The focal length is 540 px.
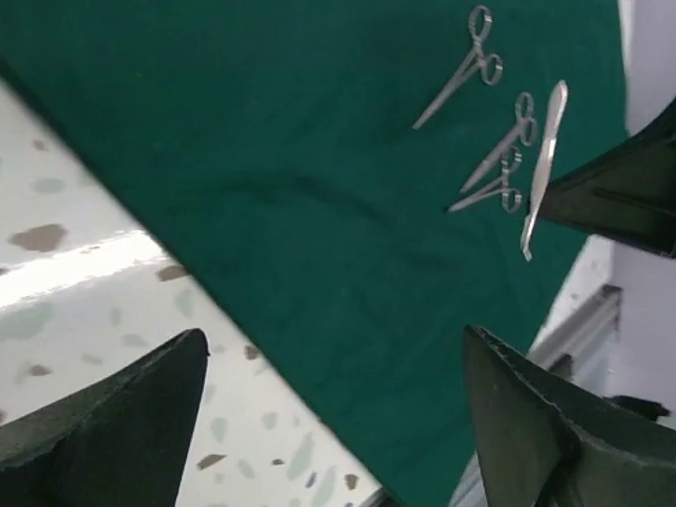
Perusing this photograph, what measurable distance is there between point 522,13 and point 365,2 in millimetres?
206

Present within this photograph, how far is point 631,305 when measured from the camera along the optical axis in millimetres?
816

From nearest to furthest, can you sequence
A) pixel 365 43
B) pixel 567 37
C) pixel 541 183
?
pixel 541 183, pixel 365 43, pixel 567 37

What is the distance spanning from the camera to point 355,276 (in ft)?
1.226

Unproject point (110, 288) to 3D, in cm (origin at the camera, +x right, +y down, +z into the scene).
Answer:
(-10.7, 1.6, 25.8)

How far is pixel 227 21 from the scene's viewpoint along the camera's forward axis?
0.268 m

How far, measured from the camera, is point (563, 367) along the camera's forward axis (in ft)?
2.277

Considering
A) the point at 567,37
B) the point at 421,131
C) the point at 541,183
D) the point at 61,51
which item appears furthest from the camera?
the point at 567,37

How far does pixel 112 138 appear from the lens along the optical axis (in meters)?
0.239

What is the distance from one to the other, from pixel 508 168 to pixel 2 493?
492 mm

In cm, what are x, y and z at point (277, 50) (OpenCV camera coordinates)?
(-3.3, -11.1, 29.2)

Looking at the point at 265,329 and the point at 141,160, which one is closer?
the point at 141,160

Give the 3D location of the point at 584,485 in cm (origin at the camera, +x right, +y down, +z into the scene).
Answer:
(3.3, 3.1, 7.1)

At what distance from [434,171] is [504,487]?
33.2 cm

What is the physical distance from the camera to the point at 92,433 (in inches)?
3.37

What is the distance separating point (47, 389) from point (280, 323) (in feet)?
0.425

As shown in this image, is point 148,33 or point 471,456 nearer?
point 148,33

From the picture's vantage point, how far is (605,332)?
0.807 meters

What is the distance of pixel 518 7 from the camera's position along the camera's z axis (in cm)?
45.7

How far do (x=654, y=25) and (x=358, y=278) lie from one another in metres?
0.590

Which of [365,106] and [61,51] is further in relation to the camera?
[365,106]

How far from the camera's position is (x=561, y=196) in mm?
303

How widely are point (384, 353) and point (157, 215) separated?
0.716 ft
